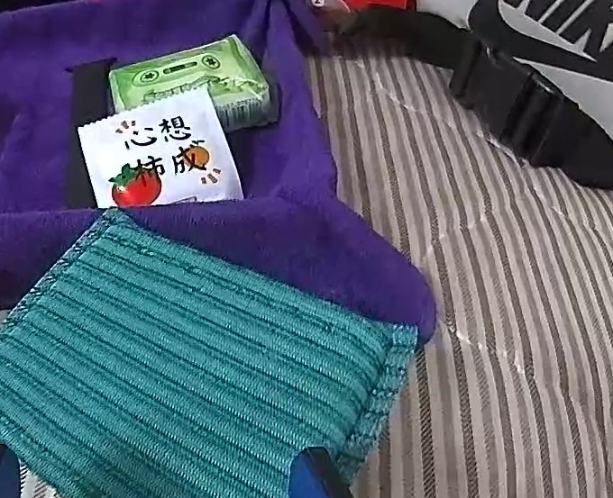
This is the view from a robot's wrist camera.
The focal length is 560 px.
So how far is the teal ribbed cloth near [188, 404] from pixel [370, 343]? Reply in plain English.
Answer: The direct distance between the teal ribbed cloth near [188, 404] and pixel [370, 343] works out to 5.2 cm.
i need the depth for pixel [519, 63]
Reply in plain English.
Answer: From the lens, pixel [519, 63] is about 28.3 cm away.
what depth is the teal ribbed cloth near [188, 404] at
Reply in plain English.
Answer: From the viewpoint of this photo, the teal ribbed cloth near [188, 404] is 13.9 cm away.
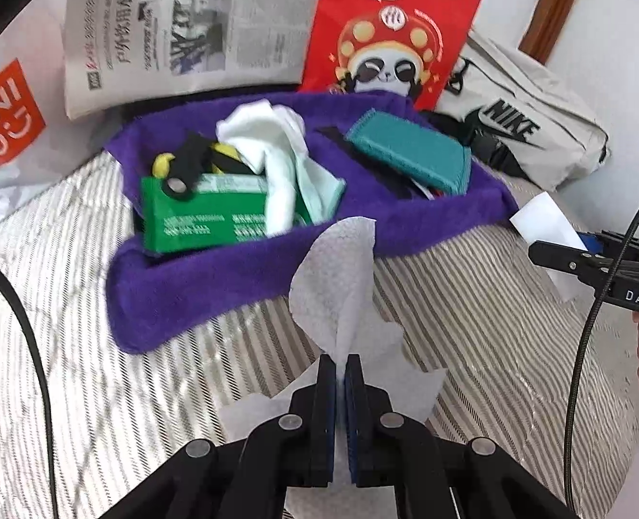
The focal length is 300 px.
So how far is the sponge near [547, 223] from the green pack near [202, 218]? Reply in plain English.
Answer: The direct distance between the sponge near [547, 223] and the green pack near [202, 218] works out to 24.3 cm.
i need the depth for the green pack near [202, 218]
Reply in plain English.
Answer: From the lens, the green pack near [202, 218] is about 17.2 cm away.
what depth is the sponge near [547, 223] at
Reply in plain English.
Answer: From the viewpoint of this photo, the sponge near [547, 223] is 17.3 cm away.
